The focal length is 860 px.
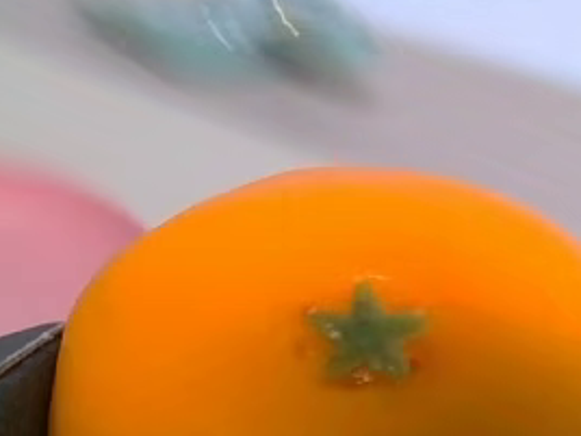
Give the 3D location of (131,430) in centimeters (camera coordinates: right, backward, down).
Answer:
(-1.4, -7.5, 1.9)

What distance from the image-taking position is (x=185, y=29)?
51.0 centimetres

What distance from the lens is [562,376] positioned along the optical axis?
0.253ft

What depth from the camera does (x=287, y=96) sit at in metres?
0.484

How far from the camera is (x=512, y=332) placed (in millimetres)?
79

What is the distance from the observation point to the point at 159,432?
2.92 inches

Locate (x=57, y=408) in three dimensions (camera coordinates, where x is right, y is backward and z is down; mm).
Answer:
(-23, -82, 19)

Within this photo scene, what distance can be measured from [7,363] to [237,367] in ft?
0.073

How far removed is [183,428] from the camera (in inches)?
2.90

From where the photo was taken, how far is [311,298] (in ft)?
0.265

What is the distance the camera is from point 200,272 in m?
0.085

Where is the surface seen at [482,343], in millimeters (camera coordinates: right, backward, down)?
(17, -78, 11)

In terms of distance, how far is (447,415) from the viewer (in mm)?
73

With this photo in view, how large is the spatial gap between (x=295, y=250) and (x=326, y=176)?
0.048ft
